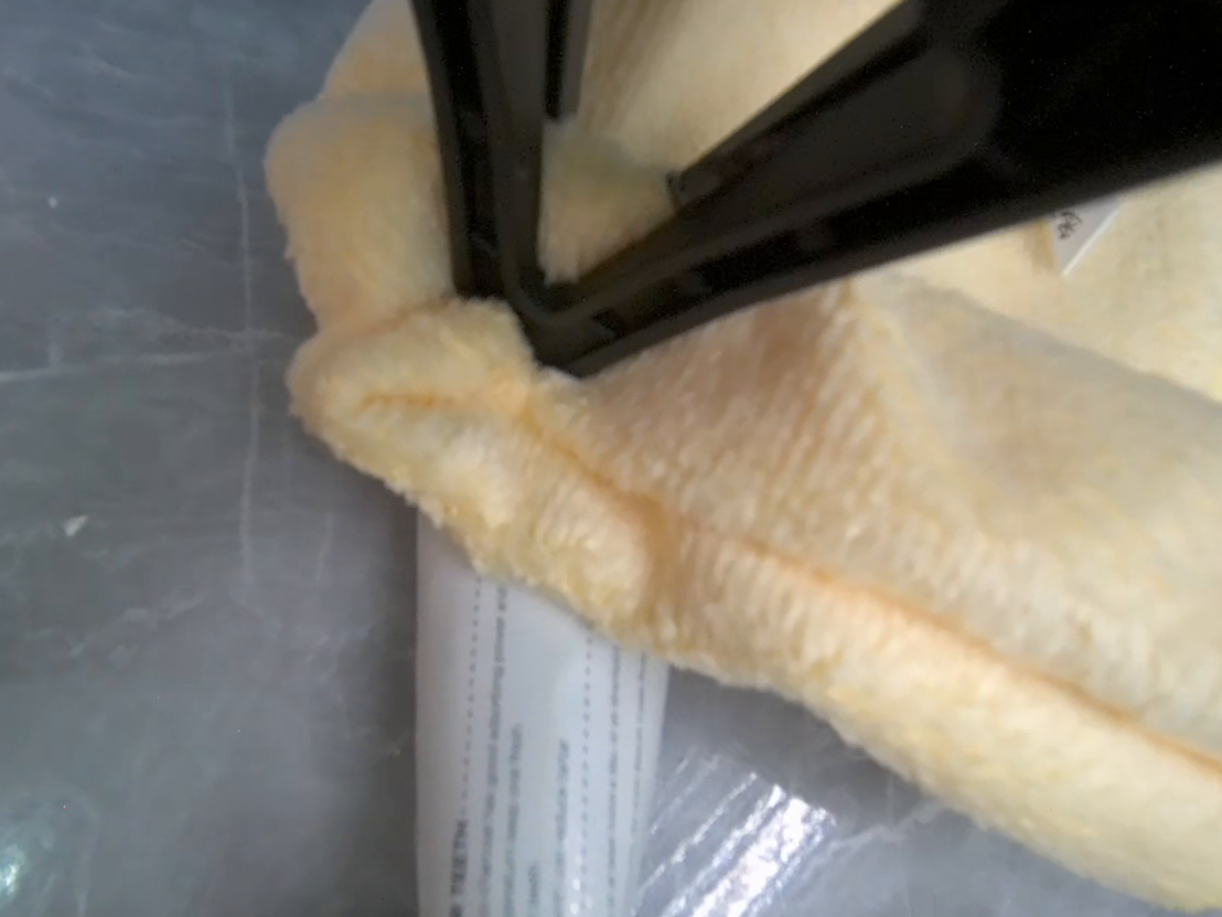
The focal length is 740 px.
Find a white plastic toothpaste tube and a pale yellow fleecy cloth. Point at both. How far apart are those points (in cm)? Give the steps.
White plastic toothpaste tube: at (535, 705), depth ≈ 8.6 cm
Pale yellow fleecy cloth: at (872, 502), depth ≈ 7.7 cm
Offset across the image ≈ 4.1 cm
Depth offset = 8.6 - 7.7 = 0.9 cm
Straight-line distance = sqrt(offset across the image^2 + depth offset^2) = sqrt(4.1^2 + 0.9^2) = 4.2 cm
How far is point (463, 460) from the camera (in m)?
0.090
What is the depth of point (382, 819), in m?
0.104
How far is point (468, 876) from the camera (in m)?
0.082
